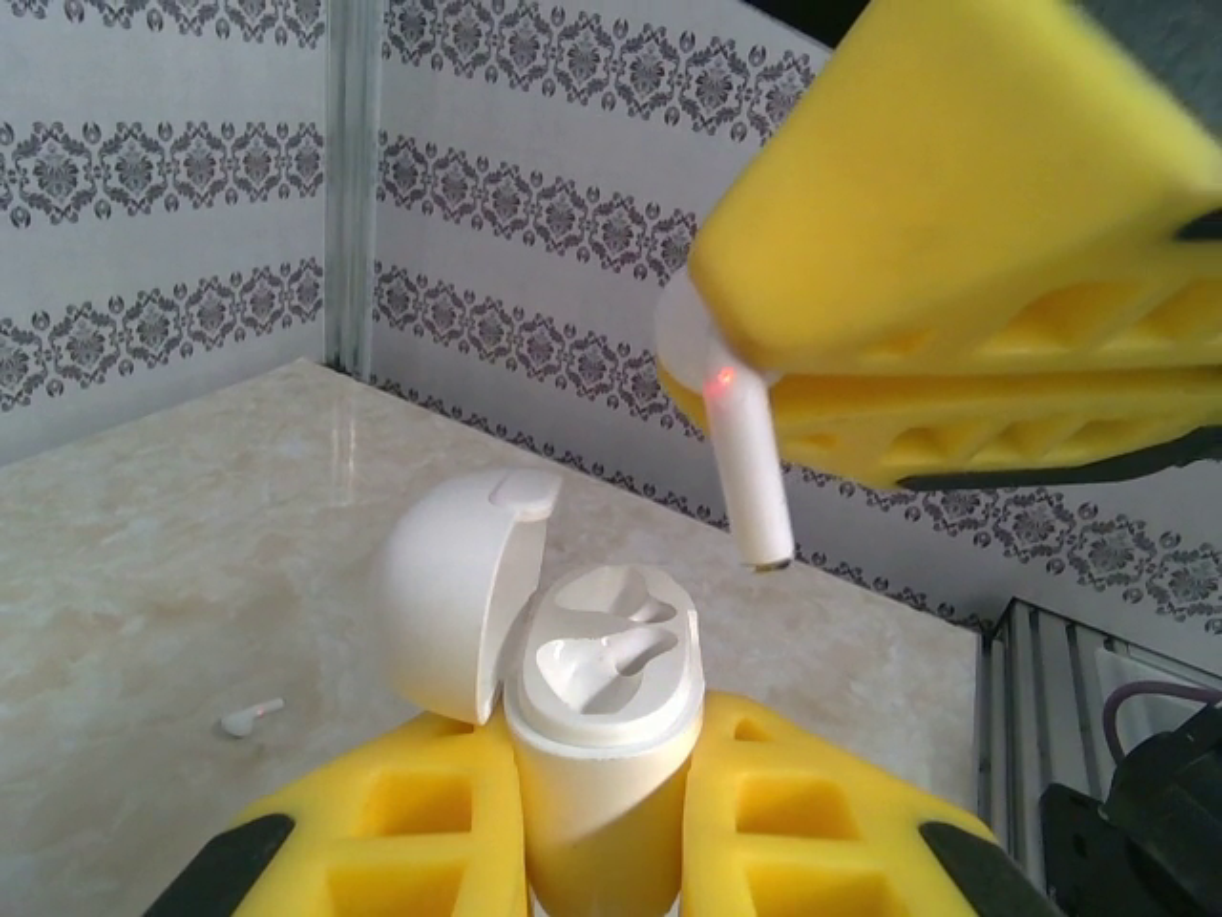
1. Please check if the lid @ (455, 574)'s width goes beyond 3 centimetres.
no
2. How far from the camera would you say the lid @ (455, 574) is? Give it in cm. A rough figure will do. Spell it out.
seven centimetres
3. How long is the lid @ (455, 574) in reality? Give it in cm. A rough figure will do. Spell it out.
three centimetres
